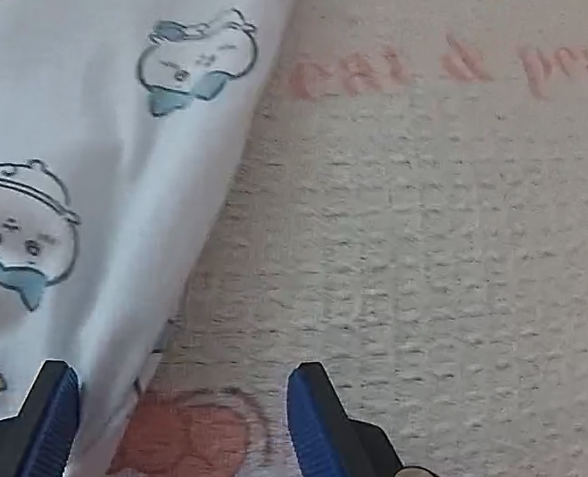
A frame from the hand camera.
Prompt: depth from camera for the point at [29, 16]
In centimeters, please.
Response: 15.0cm

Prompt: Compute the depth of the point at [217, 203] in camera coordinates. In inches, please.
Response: 5.4in

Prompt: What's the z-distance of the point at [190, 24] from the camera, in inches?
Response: 6.0in

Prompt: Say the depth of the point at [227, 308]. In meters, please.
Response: 0.145m

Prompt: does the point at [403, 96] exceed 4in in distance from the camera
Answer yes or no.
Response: yes

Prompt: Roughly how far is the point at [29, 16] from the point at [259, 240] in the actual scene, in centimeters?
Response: 10.2cm

